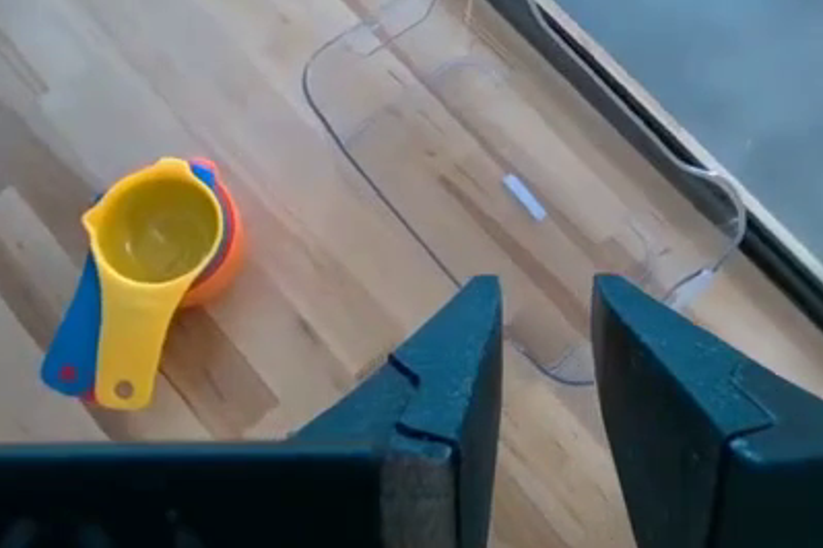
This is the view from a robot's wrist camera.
**Sideways adjustment for the yellow measuring cup? Answer in a sentence.**
I'd say 220 mm to the left.

**500 mm forward along the gripper axis — would that still leave it short of the yellow measuring cup?**
no

